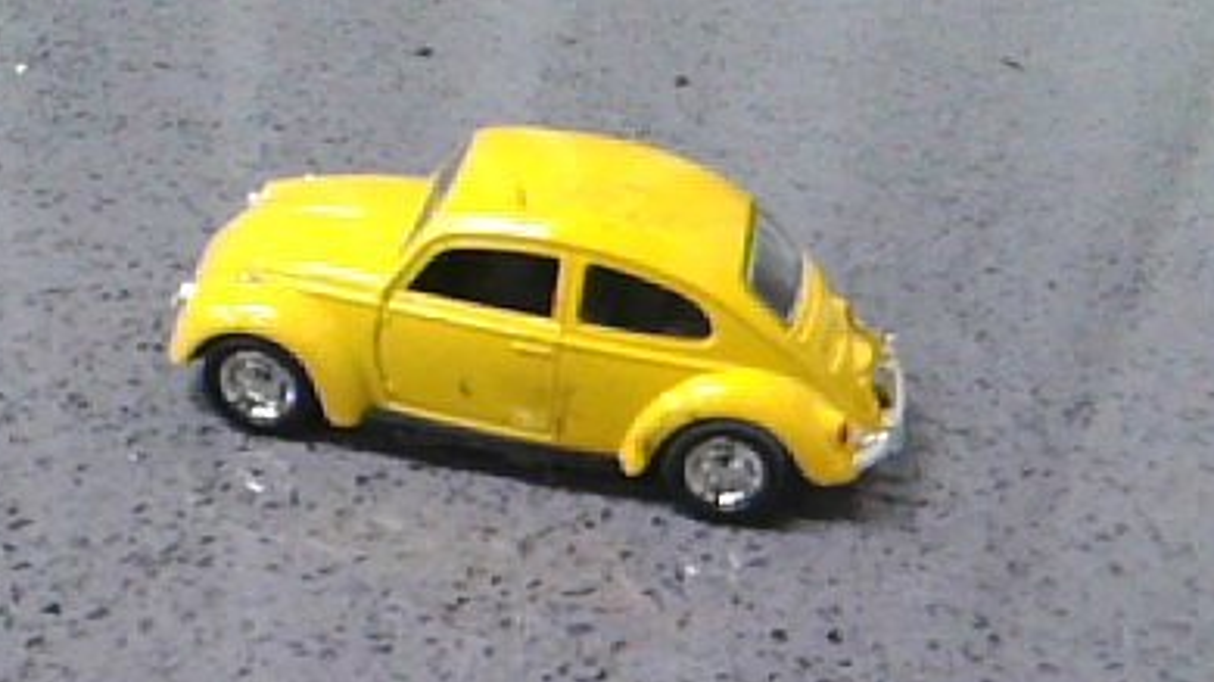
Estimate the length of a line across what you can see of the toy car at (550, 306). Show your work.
Physical size ≈ 10.6 cm
Opposite edges: (214, 243), (899, 373)
Size in the image = √((899 - 214)² + (373 - 243)²) = 697 px
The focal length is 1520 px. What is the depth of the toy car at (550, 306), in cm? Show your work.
Depth = focal length × physical size / size in the image = 1520 × 10.6 / 697 = 23.1 cm
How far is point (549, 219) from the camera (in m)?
0.21
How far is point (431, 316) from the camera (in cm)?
21.6
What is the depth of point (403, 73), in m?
0.34
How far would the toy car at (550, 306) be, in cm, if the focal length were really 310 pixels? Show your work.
Depth = focal length × physical size / size in the image = 310 × 10.6 / 697 = 4.7 cm
